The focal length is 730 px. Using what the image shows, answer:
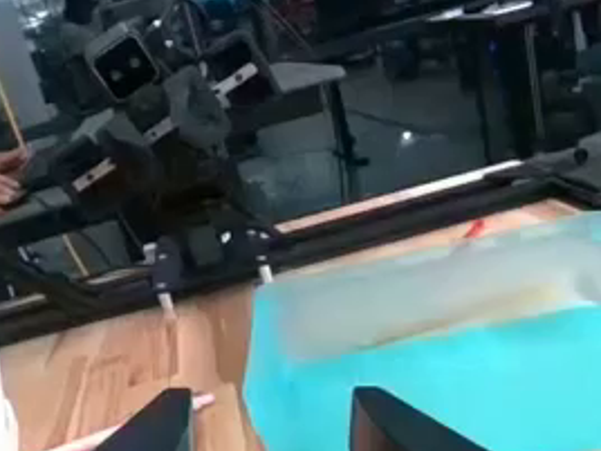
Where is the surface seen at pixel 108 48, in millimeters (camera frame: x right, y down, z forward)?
(-150, -138, 567)

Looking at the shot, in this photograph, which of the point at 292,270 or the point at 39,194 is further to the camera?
the point at 39,194

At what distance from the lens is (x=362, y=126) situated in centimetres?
374.3

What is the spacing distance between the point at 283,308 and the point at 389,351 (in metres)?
0.085

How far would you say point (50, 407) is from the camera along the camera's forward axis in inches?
22.56

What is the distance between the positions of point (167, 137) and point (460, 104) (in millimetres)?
3317

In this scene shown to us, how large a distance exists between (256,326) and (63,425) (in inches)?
7.43

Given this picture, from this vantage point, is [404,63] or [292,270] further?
[404,63]

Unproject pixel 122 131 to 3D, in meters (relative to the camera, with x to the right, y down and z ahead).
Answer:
(-0.139, -0.073, 0.562)

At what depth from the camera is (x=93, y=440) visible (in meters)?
0.501

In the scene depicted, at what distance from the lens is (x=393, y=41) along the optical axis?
3.466 m

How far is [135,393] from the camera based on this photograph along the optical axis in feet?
1.853

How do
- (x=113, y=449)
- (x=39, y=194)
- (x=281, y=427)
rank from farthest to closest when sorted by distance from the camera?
(x=39, y=194), (x=281, y=427), (x=113, y=449)

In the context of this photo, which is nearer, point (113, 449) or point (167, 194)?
point (113, 449)

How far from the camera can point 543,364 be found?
488mm

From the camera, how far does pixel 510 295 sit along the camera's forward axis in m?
0.562

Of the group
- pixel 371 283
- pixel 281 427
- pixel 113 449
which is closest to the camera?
pixel 113 449

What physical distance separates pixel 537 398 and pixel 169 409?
402mm

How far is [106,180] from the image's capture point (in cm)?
58.3

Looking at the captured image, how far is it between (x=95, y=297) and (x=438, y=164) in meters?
3.198

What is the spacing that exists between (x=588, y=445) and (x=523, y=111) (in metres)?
3.188

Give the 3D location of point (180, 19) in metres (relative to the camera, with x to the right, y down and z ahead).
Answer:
(-0.107, -0.180, 0.649)

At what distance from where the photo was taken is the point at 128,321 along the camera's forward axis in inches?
28.53
